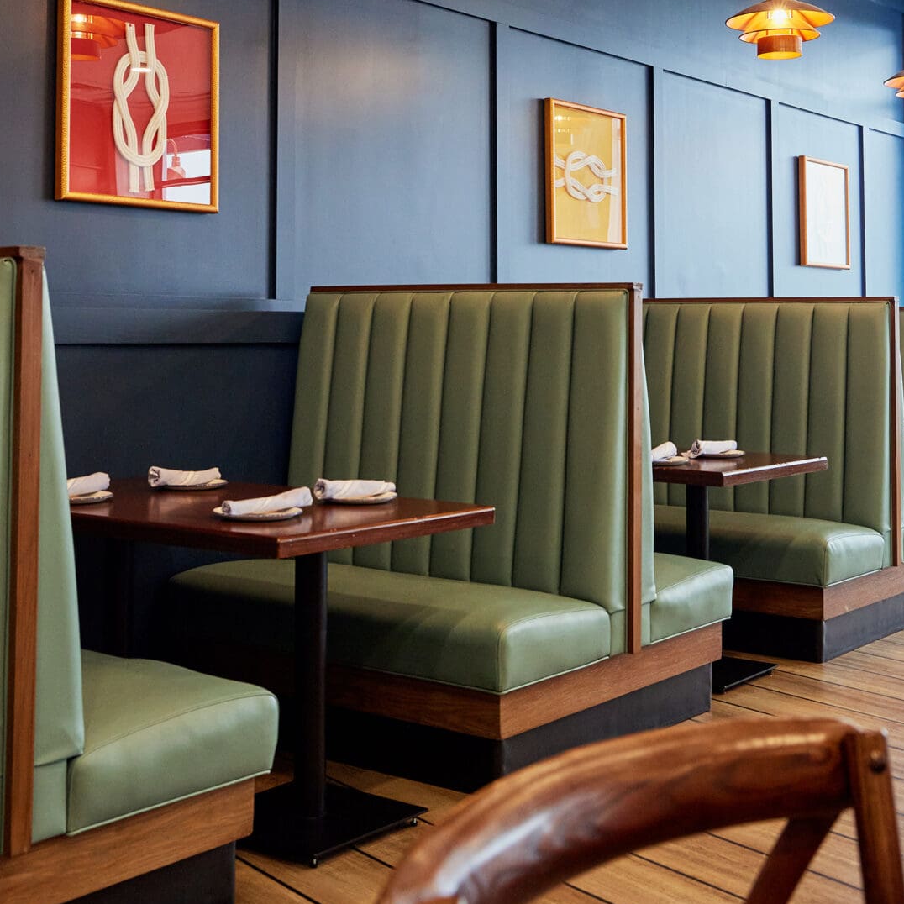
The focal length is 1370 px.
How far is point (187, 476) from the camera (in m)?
3.328
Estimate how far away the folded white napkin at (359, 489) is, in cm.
303.3
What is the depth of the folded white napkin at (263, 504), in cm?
272.3
